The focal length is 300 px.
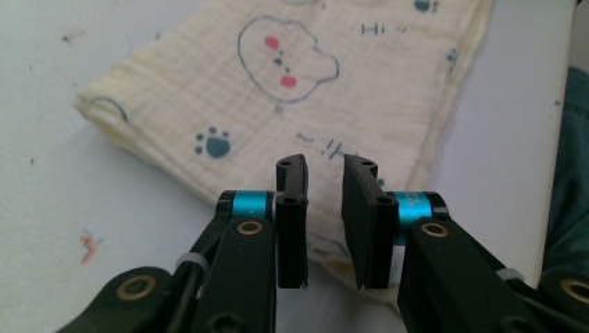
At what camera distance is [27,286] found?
0.336ft

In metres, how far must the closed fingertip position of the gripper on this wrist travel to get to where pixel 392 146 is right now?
0.04

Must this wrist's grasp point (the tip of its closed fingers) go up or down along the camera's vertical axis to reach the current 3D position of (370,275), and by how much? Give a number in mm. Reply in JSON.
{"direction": "down", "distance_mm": 21}

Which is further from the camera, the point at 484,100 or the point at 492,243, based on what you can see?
the point at 484,100

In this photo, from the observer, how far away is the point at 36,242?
11.1 centimetres

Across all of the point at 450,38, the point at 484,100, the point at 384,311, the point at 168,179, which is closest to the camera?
the point at 384,311

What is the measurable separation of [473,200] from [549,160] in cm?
4.9

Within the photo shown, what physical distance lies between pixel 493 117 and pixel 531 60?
0.06 meters

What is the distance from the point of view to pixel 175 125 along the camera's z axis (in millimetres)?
123

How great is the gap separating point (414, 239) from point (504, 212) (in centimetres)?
8.1

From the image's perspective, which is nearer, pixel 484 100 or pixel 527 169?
pixel 527 169

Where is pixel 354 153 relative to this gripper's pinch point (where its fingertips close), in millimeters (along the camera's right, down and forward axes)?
(14, -12, 7)

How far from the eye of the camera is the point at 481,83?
16.4 centimetres

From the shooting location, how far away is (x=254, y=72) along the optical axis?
147mm

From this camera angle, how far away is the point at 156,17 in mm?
194

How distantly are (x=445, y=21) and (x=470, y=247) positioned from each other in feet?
0.58

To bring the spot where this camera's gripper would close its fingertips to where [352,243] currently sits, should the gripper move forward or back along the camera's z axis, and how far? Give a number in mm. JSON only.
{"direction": "back", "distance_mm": 25}

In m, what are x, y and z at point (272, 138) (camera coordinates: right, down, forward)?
(-0.009, -0.012, 0.131)

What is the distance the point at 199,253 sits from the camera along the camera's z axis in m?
0.07

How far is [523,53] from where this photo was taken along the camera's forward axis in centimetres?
18.0

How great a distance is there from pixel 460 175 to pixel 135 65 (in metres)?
0.15

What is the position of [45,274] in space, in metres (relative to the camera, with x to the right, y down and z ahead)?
(-0.087, 0.038, 0.105)

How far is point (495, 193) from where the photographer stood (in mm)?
127

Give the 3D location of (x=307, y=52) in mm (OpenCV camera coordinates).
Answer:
(8, -61, 162)

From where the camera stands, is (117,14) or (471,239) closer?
(471,239)

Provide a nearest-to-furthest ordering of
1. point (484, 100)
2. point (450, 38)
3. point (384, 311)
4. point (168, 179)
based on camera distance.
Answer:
point (384, 311) < point (168, 179) < point (484, 100) < point (450, 38)

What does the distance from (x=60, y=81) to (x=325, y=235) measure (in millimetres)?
165
